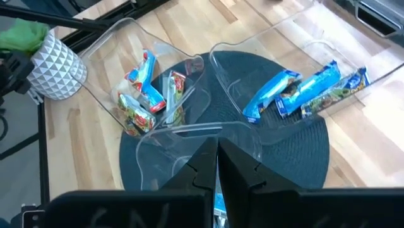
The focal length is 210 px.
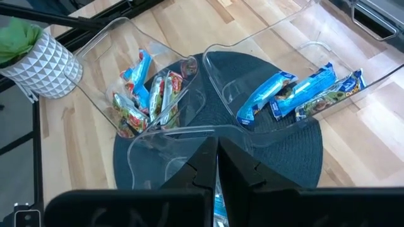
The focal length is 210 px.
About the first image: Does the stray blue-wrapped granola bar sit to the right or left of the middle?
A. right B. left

A.

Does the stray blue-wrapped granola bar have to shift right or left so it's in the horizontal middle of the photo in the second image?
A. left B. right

A.

